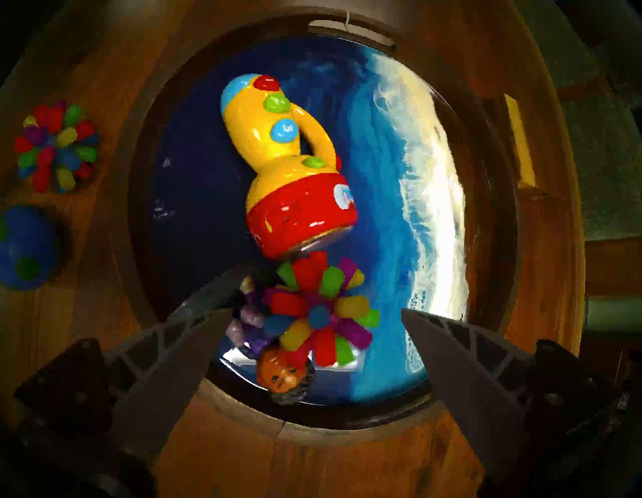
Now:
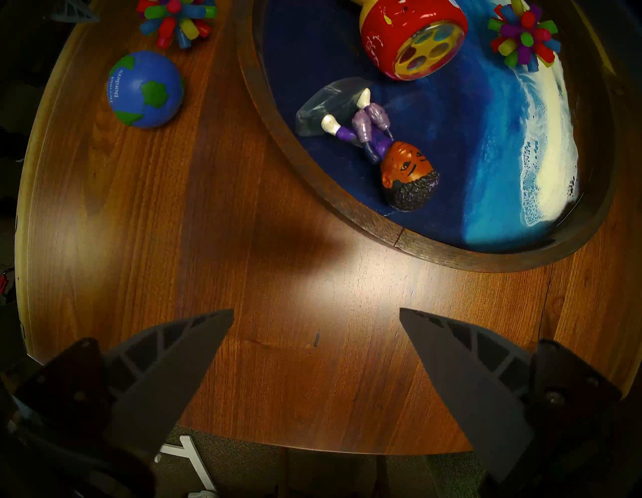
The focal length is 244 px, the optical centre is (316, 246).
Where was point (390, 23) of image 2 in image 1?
[271, 231]
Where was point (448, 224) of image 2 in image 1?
[336, 388]
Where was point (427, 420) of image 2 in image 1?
out of view
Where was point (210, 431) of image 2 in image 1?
out of view
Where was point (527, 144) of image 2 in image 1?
[414, 296]
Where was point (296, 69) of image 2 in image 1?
[182, 233]
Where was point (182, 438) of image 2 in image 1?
out of view
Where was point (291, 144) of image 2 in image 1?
hidden
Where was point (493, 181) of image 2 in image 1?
[378, 339]
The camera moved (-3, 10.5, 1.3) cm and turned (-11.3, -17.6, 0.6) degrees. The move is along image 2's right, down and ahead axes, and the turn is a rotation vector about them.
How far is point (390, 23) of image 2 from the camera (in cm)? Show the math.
Same point in image 1: (271, 231)
Lens distortion: too large to triangulate
Depth: about 13.2 cm
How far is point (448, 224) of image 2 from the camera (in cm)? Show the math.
Same point in image 1: (336, 388)
Lens distortion: small
With the camera's turn undone = (336, 388) rotated by (11.3, 17.6, -0.6) degrees = (412, 336)
Parallax in y = 336 - 224 = 112 px
Pixels from centre = 336 - 246 = 90 px
Depth = (focal length * move down - pixels from centre * move ahead) / parallax = (244 * 10.5 - 90 * 1.3) / 112 = (2562 - 117) / 112 = 2445 / 112 = 21.8 cm
